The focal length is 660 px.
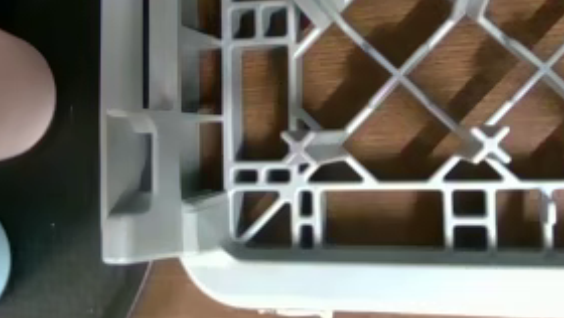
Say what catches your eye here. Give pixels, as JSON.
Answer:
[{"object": "rack wall", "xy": [152, 23]}]

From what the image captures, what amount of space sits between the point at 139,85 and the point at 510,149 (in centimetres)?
15.2

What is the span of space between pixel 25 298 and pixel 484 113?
0.229m

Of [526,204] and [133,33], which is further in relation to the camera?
[526,204]

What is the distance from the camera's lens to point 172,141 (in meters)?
0.226

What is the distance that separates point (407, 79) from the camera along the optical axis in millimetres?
264

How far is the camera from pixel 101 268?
31.0cm

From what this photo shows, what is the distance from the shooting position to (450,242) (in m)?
0.261

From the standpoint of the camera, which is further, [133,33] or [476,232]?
[476,232]

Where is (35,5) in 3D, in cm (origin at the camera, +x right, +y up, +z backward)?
(-12.2, 7.6, -31.2)

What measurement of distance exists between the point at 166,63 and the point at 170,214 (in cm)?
5.3

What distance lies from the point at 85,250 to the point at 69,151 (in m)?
0.047

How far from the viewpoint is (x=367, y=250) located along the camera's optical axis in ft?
0.899

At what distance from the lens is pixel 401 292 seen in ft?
0.827

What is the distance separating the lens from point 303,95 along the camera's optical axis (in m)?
0.278

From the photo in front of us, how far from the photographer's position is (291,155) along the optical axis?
26.5 cm

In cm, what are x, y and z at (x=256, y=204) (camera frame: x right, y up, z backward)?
(-1.1, -1.8, -27.9)

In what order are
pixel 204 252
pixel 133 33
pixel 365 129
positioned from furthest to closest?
pixel 365 129, pixel 204 252, pixel 133 33
